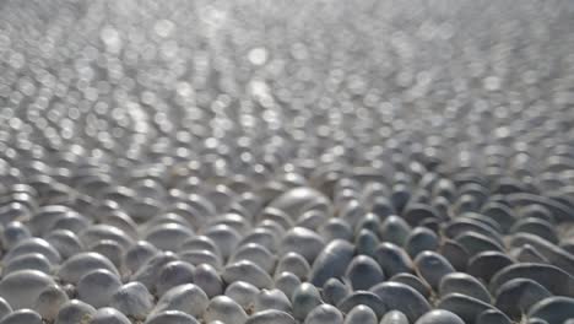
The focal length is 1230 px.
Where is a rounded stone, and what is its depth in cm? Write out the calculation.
Position in the image: (184, 301)
Edge pixels: (157, 302), (209, 300)
Size in pixels = √((209 − 157)² + (302 − 300)²) = 52 px
Physical size ≈ 4.2 cm
Depth = focal length × physical size ÷ size in pixels = 1230 × 4.2 ÷ 52 = 99.3 cm
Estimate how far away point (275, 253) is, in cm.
114.6
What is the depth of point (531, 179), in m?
1.359
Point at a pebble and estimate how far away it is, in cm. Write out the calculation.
Position in the image: (464, 286)
Edge pixels: (440, 280), (489, 295)
Size in pixels = √((489 − 440)² + (295 − 280)²) = 51 px
Physical size ≈ 4.4 cm
Depth = focal length × physical size ÷ size in pixels = 1230 × 4.4 ÷ 51 = 106.1 cm
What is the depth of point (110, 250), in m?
1.116
